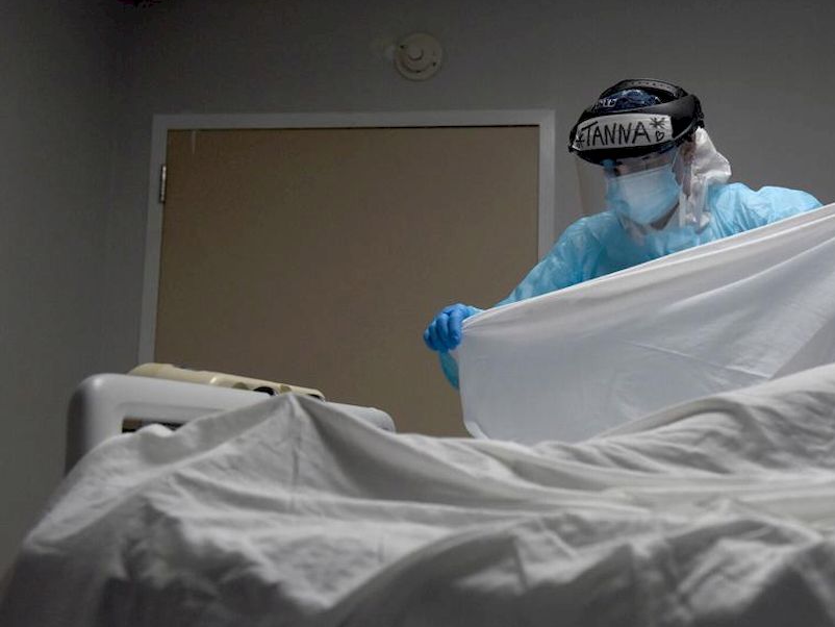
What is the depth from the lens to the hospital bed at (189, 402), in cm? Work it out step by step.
Edge pixels: (65, 453), (388, 414)
True size across the line of sight ≈ 29.1 cm
Size in the image = sqrt((388 - 65)^2 + (453 - 414)^2) = 325 px
Focal length ≈ 1110 px
Distance from the camera = focal length * true size / size in the image = 1110 * 29.1 / 325 = 99.4 cm
